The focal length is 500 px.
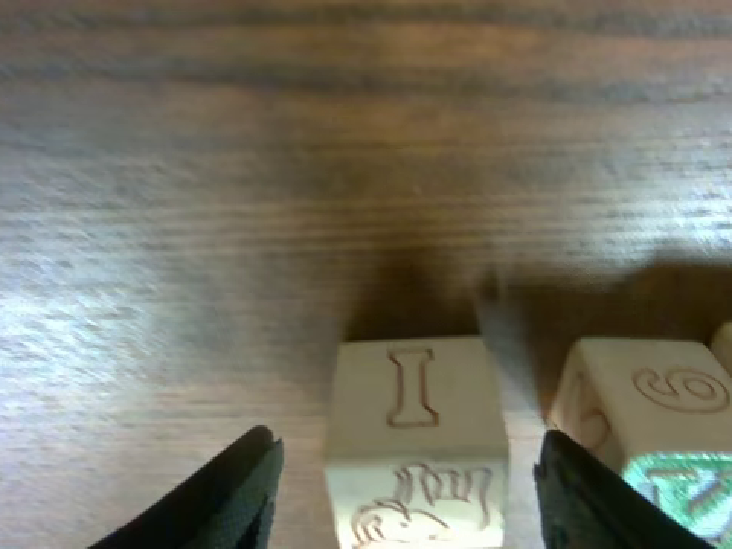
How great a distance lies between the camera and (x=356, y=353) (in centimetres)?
9.9

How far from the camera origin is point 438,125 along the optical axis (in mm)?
81

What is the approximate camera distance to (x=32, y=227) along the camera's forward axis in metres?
0.095

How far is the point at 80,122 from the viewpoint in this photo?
8.4cm

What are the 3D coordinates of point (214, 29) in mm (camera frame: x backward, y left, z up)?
(-75, 22, 37)

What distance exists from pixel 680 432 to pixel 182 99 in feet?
0.327

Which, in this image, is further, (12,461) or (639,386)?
(12,461)

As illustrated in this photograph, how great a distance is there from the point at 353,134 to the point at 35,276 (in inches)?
2.70

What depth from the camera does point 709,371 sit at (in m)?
0.092

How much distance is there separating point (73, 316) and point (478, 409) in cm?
8.3

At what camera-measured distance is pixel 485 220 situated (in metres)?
0.089

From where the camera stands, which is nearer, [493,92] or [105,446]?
[493,92]

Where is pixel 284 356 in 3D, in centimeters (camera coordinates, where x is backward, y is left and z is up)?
(-10.9, 1.7, -1.8)

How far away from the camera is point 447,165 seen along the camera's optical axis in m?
0.084

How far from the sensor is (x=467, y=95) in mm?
78

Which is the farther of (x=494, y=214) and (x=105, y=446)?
(x=105, y=446)

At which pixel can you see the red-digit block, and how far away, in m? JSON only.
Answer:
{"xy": [651, 400], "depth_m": 0.087}

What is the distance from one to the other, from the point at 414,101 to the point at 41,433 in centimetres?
11.7
